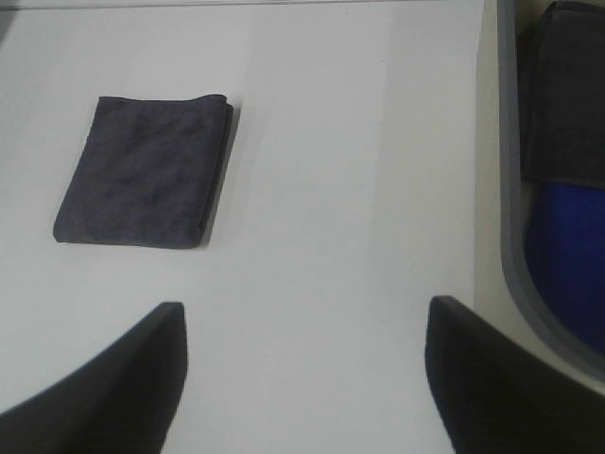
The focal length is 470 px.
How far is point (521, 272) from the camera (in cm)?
19.0
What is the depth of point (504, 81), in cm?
24.4
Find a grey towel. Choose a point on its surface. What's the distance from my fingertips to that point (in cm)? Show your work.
Where the fingertips would meet: at (303, 333), depth ≈ 12.0 cm
Grey towel: at (142, 189), depth ≈ 45.4 cm
Forward = object depth - fingertip depth = 45.4 - 12.0 = 33.4 cm
Right of the fingertips ≈ -15.4 cm
Down from the fingertips ≈ -5.2 cm
Total distance = sqrt(forward^2 + right^2 + down^2) = sqrt(33.4^2 + (-15.4)^2 + (-5.2)^2) = 37.1 cm
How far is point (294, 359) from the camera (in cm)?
38.7
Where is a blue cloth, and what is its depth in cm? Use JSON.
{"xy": [565, 229], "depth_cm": 37.7}
